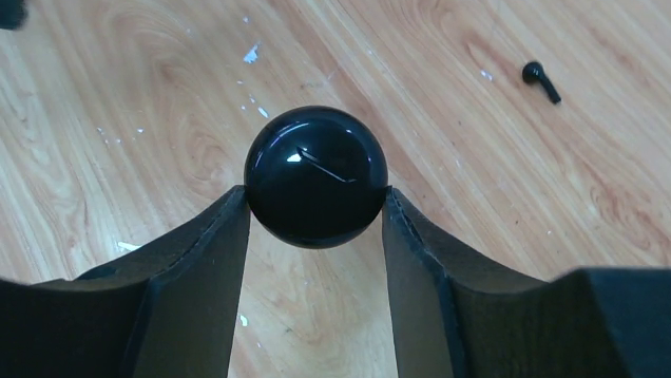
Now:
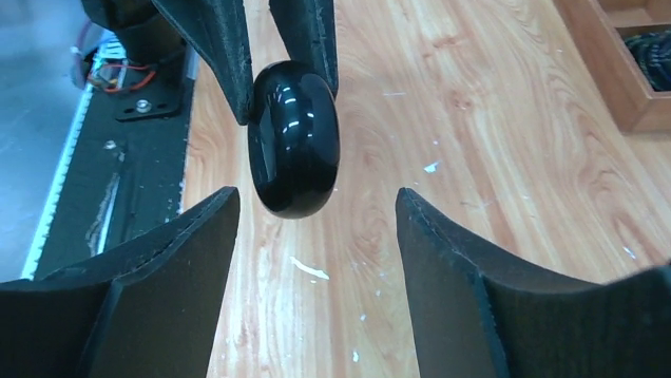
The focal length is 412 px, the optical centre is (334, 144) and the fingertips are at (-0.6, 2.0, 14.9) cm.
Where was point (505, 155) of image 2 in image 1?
[333, 7]
